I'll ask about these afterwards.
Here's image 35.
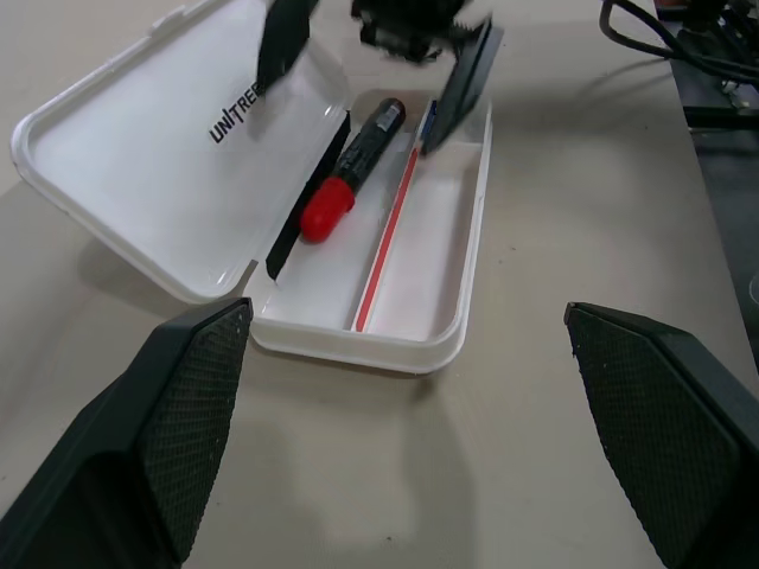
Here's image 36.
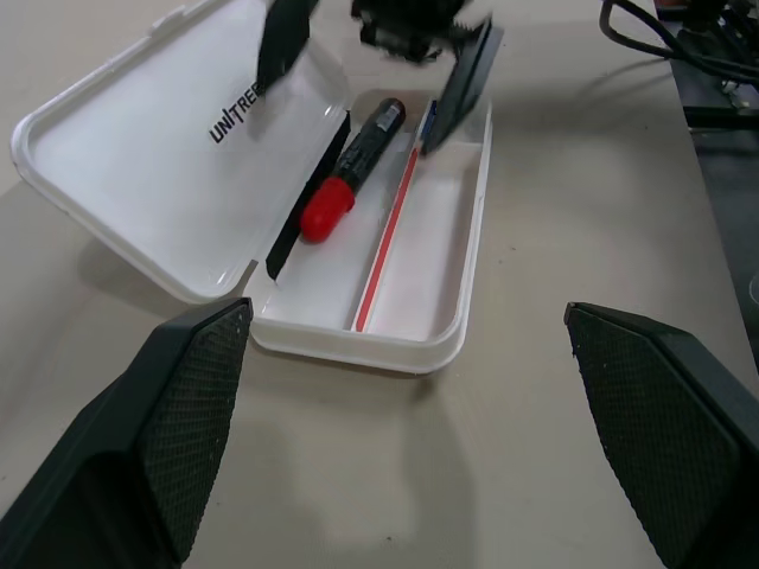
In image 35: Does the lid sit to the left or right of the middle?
left
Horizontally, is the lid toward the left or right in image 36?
left
